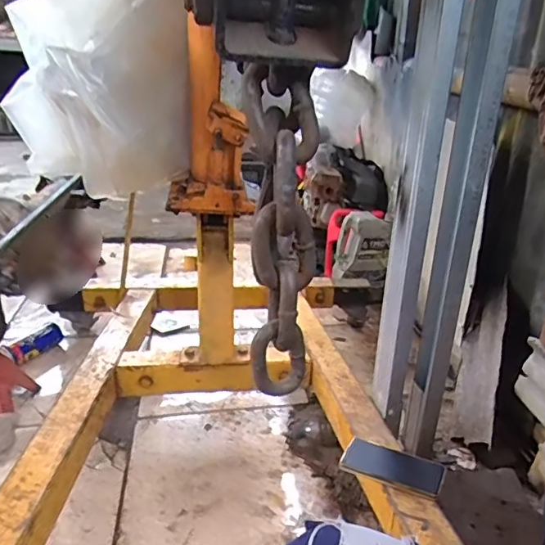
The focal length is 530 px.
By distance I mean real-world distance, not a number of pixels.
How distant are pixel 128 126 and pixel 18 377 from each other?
0.701 metres

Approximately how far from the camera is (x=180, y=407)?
1264 millimetres

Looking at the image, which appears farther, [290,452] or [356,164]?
[356,164]

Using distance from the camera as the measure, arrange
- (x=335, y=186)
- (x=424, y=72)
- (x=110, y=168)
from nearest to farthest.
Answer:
(x=424, y=72)
(x=110, y=168)
(x=335, y=186)

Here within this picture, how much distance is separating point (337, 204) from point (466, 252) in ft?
3.412

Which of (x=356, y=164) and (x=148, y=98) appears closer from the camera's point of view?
(x=148, y=98)

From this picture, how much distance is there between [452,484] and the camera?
0.911m

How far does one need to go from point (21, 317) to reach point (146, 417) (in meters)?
0.619

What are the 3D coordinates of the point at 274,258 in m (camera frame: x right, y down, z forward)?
(0.002, -0.007, 0.308)

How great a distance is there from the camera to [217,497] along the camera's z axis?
1.005 metres

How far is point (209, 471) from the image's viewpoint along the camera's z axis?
106.5 cm

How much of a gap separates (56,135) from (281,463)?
2.431 feet

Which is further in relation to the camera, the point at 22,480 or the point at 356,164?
the point at 356,164

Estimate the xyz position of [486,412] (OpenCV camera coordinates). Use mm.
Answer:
(453, 297, 1057)

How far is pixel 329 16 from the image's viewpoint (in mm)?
257

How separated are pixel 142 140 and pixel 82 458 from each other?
0.544 metres

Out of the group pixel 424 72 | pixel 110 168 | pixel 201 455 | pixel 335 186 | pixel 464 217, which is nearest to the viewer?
pixel 424 72

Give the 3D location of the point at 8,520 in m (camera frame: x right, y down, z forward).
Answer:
(-0.359, 0.341, 0.746)

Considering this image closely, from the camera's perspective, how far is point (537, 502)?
0.937 m

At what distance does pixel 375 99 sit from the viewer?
195.3cm

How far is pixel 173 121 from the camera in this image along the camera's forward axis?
937 millimetres

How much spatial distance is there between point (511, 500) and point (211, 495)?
559 millimetres

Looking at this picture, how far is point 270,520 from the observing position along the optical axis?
3.105 feet
